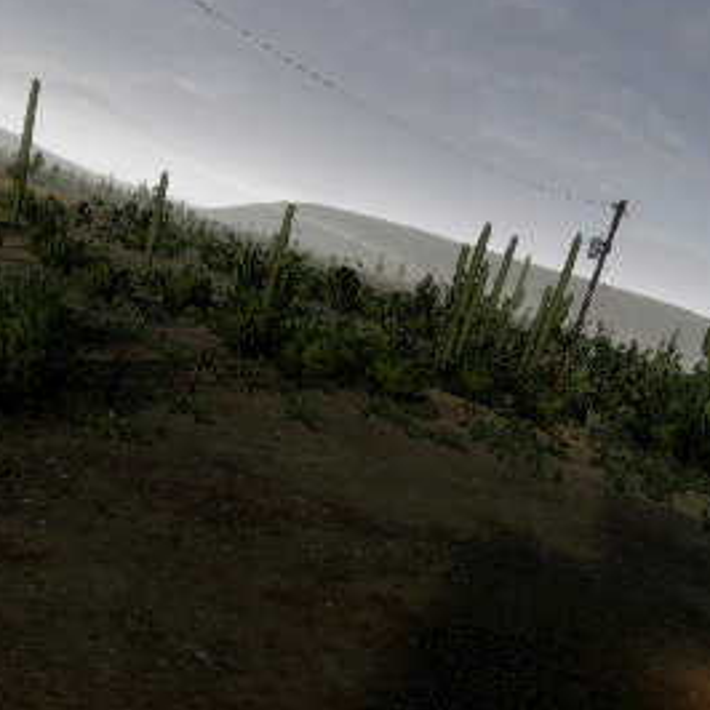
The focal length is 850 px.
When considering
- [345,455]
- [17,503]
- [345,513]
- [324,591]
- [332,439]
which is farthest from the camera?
[332,439]

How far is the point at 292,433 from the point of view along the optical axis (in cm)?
1777

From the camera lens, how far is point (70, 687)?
6068 millimetres

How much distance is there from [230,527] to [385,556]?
2083 mm

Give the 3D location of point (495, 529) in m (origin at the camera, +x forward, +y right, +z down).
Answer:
(14.54, 2.44, 3.12)

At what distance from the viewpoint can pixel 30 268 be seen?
1473 inches

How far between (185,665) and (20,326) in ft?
27.2

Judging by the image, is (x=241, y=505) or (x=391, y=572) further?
(x=241, y=505)

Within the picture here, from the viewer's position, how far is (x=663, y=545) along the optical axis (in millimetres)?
17820

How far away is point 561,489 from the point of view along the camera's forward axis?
21255 millimetres

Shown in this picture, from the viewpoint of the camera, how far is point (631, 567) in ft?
48.7

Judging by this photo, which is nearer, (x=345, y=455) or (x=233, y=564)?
(x=233, y=564)

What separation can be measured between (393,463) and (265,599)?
380 inches

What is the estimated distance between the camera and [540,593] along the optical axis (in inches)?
437

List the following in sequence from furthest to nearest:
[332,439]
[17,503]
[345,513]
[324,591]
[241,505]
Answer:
[332,439], [345,513], [241,505], [17,503], [324,591]

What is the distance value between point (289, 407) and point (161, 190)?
30315 mm

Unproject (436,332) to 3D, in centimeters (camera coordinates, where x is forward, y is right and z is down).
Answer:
(6315, 589, -107)

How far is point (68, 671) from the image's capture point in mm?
6263

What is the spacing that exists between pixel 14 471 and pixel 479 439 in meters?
15.7

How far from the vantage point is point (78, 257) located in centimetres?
3936

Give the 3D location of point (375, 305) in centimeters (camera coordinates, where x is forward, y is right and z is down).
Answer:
(6642, 152, -309)

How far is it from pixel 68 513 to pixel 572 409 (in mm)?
29797

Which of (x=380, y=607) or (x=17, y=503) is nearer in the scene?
(x=380, y=607)
